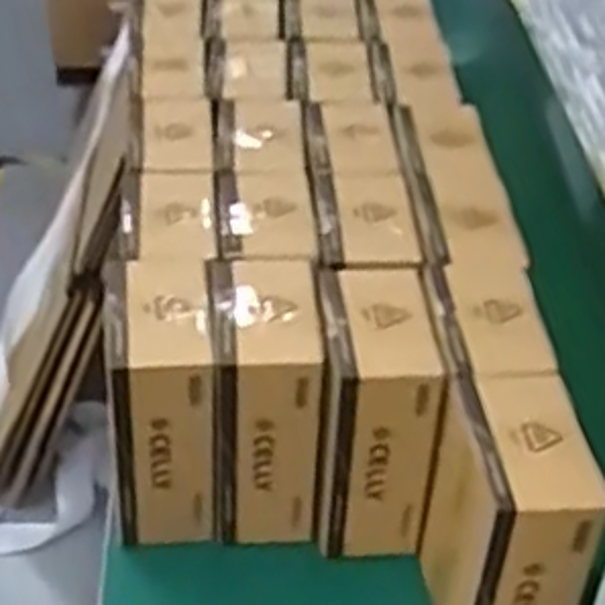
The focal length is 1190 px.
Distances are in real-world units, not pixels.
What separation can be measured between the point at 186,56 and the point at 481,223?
43.6 centimetres

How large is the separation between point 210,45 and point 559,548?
806 millimetres

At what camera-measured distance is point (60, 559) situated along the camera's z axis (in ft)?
7.02

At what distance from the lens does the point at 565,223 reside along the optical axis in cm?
101.1

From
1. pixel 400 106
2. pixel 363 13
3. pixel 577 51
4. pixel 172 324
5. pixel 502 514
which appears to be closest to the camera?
pixel 577 51

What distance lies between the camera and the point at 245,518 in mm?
1038

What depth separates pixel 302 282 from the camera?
1.03 m

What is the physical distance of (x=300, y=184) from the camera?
3.713ft

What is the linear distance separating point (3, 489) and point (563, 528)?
1.60 m

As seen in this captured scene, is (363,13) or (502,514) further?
(363,13)

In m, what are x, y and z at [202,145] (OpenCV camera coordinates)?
(-0.104, -0.162, 1.254)

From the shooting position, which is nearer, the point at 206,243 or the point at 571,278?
the point at 571,278

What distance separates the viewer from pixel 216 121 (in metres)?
1.28

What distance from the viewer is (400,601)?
106.2cm

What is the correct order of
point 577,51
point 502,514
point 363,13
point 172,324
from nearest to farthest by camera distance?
point 577,51 → point 502,514 → point 172,324 → point 363,13

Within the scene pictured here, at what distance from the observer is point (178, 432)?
3.193 ft

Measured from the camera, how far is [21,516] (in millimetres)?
2231

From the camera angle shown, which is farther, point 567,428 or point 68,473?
point 68,473

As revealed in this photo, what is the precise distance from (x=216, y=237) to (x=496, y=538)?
1.320ft

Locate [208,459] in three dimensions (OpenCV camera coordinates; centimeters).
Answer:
(-7.9, 13.2, 99.7)

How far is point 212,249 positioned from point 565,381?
0.35 m

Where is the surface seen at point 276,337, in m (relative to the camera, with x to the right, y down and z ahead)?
(-0.022, 0.028, 0.969)

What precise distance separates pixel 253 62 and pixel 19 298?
42.79 inches
